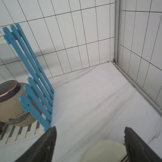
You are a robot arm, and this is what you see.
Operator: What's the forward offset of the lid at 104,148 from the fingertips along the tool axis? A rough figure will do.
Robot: Still 3 centimeters.
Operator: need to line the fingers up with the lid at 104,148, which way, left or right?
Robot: Going by the photo, right.
